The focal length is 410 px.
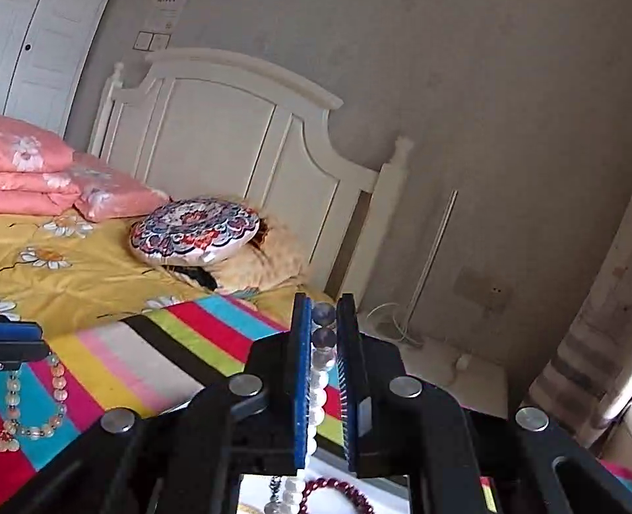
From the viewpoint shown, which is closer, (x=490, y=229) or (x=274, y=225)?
(x=490, y=229)

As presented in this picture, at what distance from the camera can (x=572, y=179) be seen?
1.023 meters

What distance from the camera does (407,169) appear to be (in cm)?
123.4

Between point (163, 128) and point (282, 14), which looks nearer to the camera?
point (282, 14)

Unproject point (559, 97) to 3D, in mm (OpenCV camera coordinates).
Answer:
(746, -464, 1008)

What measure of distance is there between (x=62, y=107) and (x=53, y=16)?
560mm

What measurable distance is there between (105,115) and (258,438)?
2.143m

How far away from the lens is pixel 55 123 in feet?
6.437

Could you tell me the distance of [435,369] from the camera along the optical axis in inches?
40.76

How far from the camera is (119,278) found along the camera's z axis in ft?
3.207

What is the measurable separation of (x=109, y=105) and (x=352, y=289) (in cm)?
152.2

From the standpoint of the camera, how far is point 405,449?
0.231 feet

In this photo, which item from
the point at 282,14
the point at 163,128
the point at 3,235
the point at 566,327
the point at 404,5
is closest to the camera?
the point at 3,235

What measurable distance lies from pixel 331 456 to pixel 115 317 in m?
0.609

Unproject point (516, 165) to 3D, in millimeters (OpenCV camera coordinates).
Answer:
(604, -261, 1092)

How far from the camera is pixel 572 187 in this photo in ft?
3.358

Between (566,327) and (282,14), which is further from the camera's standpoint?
(282,14)

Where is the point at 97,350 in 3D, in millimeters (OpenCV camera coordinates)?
(-269, 123, 447)

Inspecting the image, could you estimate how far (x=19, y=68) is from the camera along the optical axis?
1.598 meters

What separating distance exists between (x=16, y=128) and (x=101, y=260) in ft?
2.004

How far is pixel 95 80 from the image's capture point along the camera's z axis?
1889 millimetres

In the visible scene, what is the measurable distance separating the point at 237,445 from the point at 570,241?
1.243m

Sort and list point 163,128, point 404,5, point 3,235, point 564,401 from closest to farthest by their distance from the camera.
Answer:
point 564,401, point 3,235, point 404,5, point 163,128
